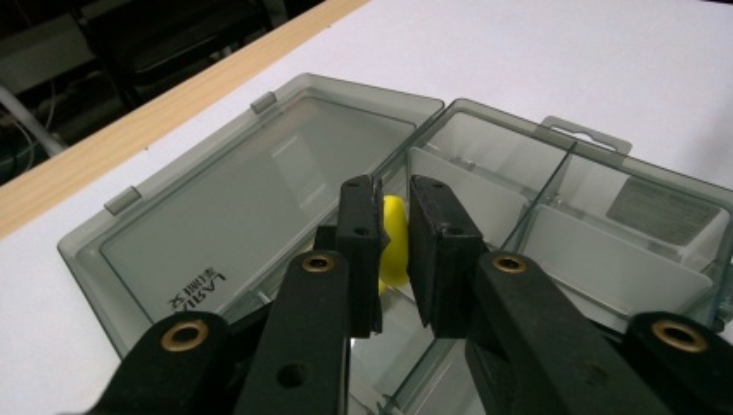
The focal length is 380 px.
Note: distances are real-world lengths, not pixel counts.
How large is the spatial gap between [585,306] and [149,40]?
3.588 feet

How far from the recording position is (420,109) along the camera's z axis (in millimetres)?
224

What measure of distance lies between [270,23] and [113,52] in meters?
0.41

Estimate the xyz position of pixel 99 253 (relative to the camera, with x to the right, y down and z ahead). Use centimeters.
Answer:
(-15.4, 2.6, 21.5)

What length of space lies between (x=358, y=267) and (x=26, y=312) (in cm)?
21.9

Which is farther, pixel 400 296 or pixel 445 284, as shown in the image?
pixel 400 296

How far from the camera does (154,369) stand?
0.177 feet

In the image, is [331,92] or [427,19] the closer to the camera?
[331,92]

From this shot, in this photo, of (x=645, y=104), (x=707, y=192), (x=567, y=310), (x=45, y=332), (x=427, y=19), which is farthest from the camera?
(x=427, y=19)

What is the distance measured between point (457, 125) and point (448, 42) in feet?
0.49

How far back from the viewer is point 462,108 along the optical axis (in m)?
0.20

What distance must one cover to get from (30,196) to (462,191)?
12.93 inches

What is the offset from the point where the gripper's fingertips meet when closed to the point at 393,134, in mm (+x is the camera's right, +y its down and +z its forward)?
(8, -51, 139)

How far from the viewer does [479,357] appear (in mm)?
76

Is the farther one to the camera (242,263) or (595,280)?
(242,263)

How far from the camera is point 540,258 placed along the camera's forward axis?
6.77 inches

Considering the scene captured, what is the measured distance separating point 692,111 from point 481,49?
0.15 m

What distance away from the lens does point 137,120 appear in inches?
13.52

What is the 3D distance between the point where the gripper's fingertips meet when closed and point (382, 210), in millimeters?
16

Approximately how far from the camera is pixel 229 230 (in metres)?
0.22

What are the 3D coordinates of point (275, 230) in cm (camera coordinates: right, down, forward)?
(-5.1, 1.3, 21.2)

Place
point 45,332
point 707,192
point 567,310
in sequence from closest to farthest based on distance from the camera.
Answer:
point 567,310
point 707,192
point 45,332

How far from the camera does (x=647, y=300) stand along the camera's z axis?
0.479ft

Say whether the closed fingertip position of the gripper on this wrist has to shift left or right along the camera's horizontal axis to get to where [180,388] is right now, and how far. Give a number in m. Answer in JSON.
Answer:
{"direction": "left", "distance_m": 0.035}

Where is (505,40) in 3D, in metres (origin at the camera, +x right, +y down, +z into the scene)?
(0.118, -0.142, 0.317)

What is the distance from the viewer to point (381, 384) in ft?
0.51

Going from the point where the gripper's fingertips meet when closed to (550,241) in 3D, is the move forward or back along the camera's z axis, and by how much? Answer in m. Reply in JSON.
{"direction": "forward", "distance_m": 0.049}
